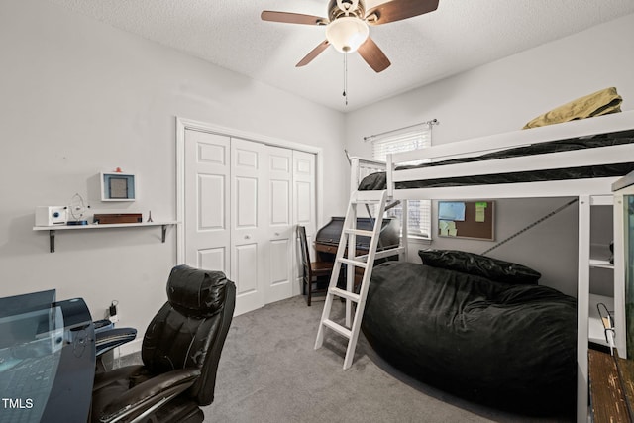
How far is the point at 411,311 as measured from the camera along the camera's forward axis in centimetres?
201

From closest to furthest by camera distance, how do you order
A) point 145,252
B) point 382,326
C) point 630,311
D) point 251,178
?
point 630,311 < point 382,326 < point 145,252 < point 251,178

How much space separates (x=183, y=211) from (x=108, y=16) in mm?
1707

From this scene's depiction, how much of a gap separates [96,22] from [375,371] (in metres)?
3.63

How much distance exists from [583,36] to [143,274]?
4515mm

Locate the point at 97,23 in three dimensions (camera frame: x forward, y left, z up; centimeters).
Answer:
(219, 183, 157)

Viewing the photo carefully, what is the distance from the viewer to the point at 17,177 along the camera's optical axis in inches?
73.8

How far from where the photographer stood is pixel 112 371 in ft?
4.40

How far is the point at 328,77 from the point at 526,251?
286cm

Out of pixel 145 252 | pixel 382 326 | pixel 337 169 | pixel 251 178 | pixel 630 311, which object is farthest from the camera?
pixel 337 169

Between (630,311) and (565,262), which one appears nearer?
(630,311)

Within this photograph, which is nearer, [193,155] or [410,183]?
[410,183]

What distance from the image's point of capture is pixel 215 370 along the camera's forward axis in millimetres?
1217

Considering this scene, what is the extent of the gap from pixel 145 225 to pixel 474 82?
147 inches

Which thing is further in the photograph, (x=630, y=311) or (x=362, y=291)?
(x=362, y=291)

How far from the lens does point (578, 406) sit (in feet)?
4.65

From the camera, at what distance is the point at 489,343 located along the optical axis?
1626 mm

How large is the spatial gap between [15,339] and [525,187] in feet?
9.51

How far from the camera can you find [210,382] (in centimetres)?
119

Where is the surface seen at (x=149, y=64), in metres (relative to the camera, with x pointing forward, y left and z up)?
(2.44, 1.56, 1.36)

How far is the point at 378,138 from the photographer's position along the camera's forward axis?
12.8ft

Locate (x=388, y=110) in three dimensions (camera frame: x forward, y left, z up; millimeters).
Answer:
(3752, -1025, 1442)

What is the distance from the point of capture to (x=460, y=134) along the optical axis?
3.08 meters
